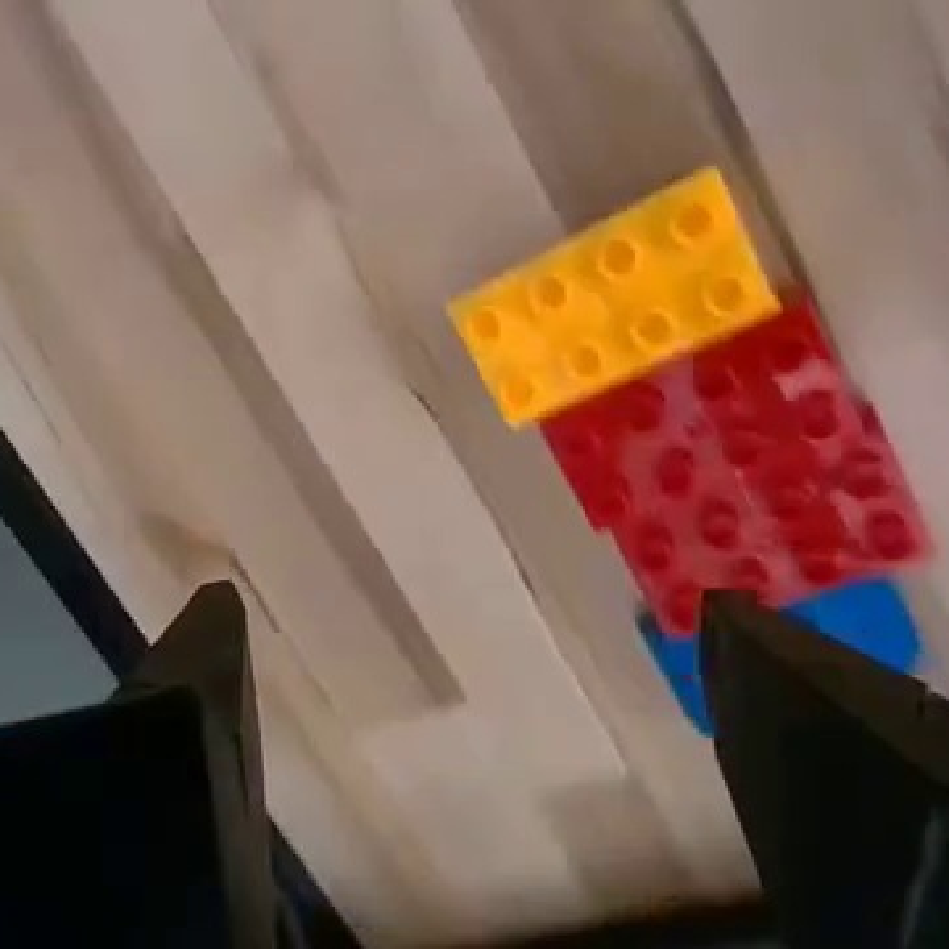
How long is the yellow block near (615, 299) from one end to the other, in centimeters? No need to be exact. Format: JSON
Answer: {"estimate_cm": 6}
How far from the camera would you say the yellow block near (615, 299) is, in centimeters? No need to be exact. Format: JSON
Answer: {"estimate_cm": 18}
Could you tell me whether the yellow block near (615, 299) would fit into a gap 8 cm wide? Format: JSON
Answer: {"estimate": true}
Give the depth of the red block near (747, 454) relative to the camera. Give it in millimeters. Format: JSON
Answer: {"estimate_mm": 187}
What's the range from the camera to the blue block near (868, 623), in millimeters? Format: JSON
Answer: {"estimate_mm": 203}
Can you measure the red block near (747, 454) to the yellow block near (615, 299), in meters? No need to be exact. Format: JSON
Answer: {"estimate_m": 0.04}
